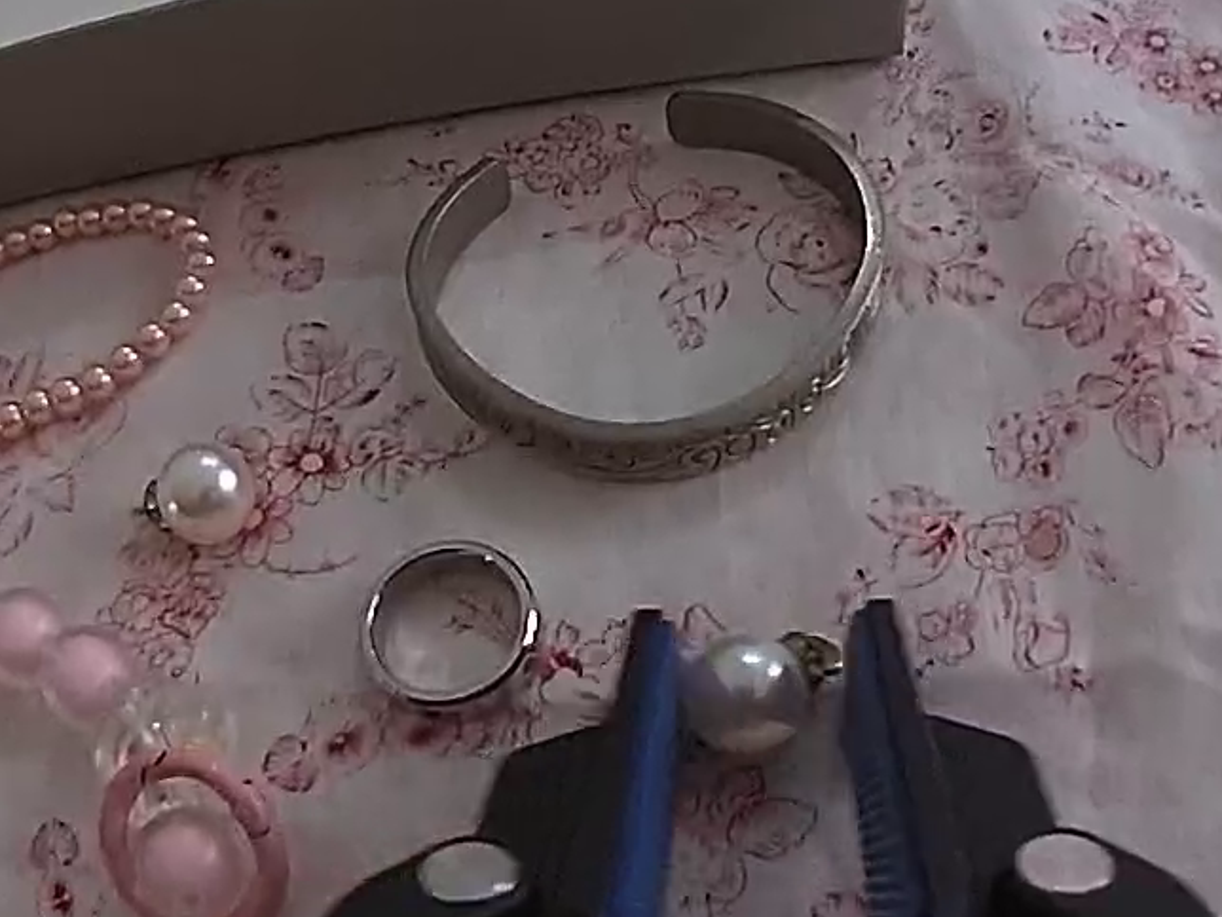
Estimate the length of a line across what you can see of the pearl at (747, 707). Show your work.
True size ≈ 1.3 cm
Edge pixels: (747, 636), (747, 758)
Size in the image = 758 - 636 = 122 px
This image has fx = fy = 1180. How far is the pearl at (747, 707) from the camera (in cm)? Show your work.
Distance from the camera = focal length * true size / size in the image = 1180 * 1.3 / 122 = 12.6 cm
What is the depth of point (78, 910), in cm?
10.9
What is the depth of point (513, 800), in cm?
9.0
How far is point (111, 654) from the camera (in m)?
0.125
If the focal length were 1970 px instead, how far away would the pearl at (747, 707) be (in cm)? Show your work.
Distance from the camera = focal length * true size / size in the image = 1970 * 1.3 / 122 = 21.0 cm
